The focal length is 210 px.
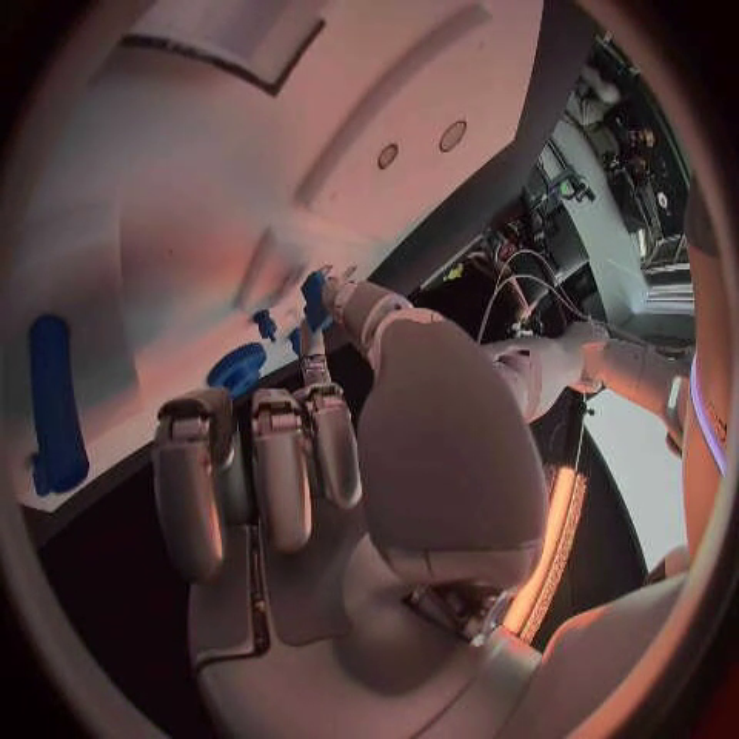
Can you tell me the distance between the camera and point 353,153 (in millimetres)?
71

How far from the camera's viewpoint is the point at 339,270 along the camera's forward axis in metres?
0.161

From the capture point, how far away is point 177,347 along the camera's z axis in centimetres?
9.6

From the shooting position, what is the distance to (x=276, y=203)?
0.251 feet

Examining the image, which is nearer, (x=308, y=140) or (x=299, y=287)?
(x=308, y=140)

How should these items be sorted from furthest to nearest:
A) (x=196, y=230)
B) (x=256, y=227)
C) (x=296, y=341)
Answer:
(x=296, y=341), (x=256, y=227), (x=196, y=230)

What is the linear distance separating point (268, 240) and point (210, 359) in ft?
0.337

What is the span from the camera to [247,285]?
0.341ft

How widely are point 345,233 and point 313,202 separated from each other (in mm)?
43

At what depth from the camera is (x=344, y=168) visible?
0.076 m

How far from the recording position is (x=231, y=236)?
7.2 cm

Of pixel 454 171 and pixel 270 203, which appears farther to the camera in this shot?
pixel 454 171

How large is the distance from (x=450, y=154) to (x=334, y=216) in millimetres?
91

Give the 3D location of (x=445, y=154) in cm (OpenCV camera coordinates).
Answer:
(5.5, -11.5, 10.4)

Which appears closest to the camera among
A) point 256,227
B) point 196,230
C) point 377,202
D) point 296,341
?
point 196,230

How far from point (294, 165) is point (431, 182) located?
113 millimetres

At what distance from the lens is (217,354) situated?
0.472 ft

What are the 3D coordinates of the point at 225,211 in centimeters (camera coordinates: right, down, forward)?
(-5.4, -4.9, 6.1)

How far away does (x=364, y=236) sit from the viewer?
0.144m

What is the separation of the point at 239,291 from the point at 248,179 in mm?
62

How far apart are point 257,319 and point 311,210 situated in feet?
0.281

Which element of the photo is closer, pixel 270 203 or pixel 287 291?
pixel 270 203

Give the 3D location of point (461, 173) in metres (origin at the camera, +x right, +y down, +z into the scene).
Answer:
(0.085, -0.138, 0.139)
